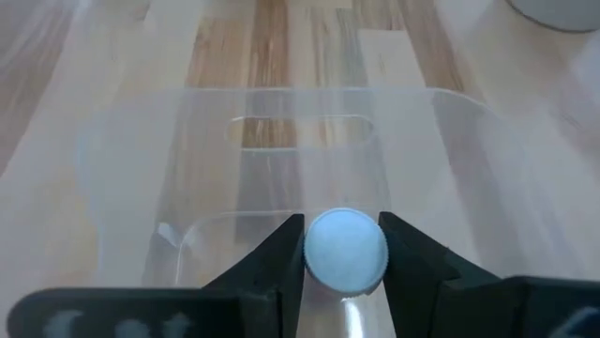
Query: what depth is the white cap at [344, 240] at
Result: ~9.2cm.
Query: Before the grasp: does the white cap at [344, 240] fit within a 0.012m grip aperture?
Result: No.
